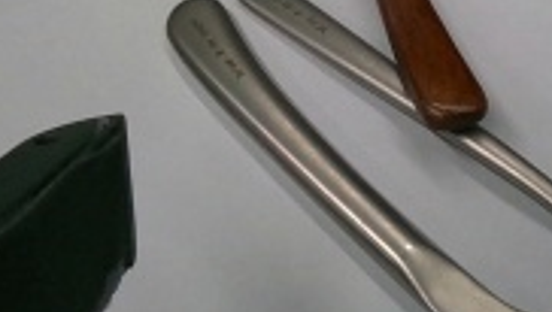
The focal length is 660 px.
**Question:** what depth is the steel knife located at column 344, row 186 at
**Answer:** About 15.2 cm

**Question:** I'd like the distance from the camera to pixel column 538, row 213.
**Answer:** About 13.9 cm

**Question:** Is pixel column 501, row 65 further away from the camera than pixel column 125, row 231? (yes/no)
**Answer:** Yes

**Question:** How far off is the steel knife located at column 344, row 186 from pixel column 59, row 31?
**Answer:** About 10.7 cm

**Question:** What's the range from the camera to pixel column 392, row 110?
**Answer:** About 16.2 cm

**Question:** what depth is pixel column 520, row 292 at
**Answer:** About 13.1 cm

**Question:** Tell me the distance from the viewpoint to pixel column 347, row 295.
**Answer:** About 14.0 cm

